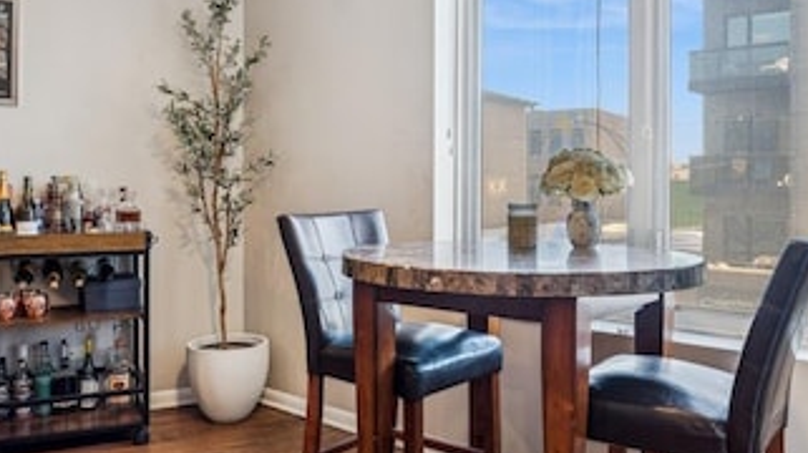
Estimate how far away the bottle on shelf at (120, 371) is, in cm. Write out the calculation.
Edges: (120, 336), (117, 406)
True span ≈ 31.9 cm
Apparent span = √((120 - 117)² + (406 - 336)²) = 70 px
Focal length ≈ 900 px
Depth = focal length × true span / apparent span = 900 × 31.9 / 70 = 410.1 cm
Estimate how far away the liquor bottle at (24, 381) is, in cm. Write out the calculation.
Edges: (22, 344), (22, 417)
True span ≈ 31.5 cm
Apparent span = 417 - 344 = 73 px
Depth = focal length × true span / apparent span = 900 × 31.5 / 73 = 388.4 cm
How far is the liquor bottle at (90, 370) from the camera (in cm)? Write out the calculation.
Edges: (90, 331), (89, 409)
True span ≈ 35.3 cm
Apparent span = √((90 - 89)² + (409 - 331)²) = 78 px
Depth = focal length × true span / apparent span = 900 × 35.3 / 78 = 407.3 cm
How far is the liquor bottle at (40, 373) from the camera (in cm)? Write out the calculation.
Edges: (40, 340), (46, 415)
True span ≈ 33.5 cm
Apparent span = √((46 - 40)² + (415 - 340)²) = 75 px
Depth = focal length × true span / apparent span = 900 × 33.5 / 75 = 402.0 cm
